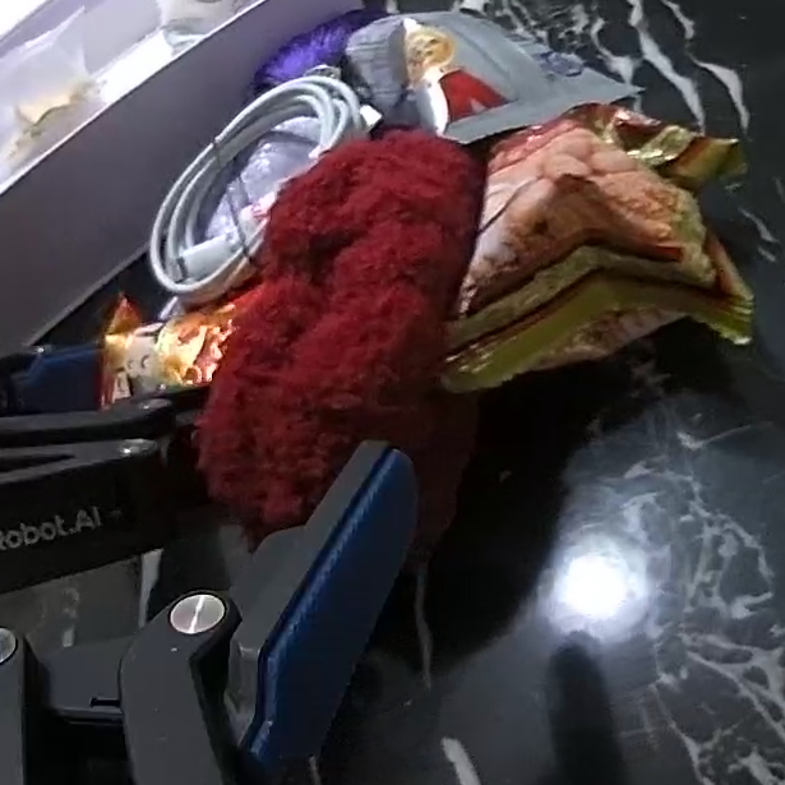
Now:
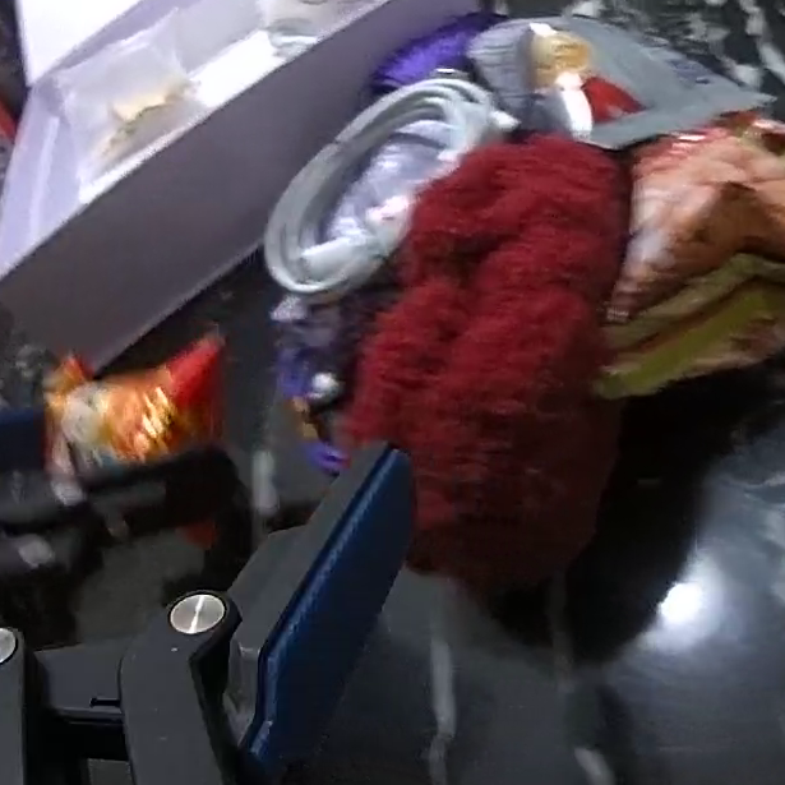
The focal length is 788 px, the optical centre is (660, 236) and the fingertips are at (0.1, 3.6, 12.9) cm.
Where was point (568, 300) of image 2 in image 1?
[409, 295]
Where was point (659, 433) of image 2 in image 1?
[519, 426]
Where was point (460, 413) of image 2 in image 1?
[302, 408]
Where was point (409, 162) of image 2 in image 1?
[281, 160]
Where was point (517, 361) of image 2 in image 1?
[355, 357]
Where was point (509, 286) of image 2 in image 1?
[353, 282]
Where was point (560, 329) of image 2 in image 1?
[399, 325]
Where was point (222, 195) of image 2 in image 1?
[117, 195]
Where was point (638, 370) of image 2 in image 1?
[487, 364]
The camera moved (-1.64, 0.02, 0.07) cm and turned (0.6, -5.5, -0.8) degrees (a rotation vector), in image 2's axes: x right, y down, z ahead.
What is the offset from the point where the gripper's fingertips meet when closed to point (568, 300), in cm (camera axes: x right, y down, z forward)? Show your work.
Same point in image 1: (409, 295)
Lens distortion: too large to triangulate
Depth: about 14.2 cm
Right of the camera = (x - centre x) * depth / focal length = (568 - 660) * 14.2 / 788 = -1.7 cm
Down from the camera = (y - centre y) * depth / focal length = (300 - 236) * 14.2 / 788 = 1.2 cm
Offset = (right, down, depth) - fingertips = (-1.7, 1.2, 14.2) - (0.1, 3.6, 12.9) = (-1.8, -2.4, 1.3) cm
Would closing now pinch that exact spot? no
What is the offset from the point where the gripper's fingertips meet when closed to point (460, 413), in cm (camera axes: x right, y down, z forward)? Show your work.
Same point in image 1: (302, 408)
Lens distortion: too large to triangulate
Depth: about 12.9 cm
Right of the camera: about -3.4 cm
Down from the camera: about 3.0 cm
Offset = (right, down, depth) - fingertips = (-3.4, 3.0, 12.9) - (0.1, 3.6, 12.9) = (-3.5, -0.6, 0.0) cm
Would closing now pinch that exact spot? maybe
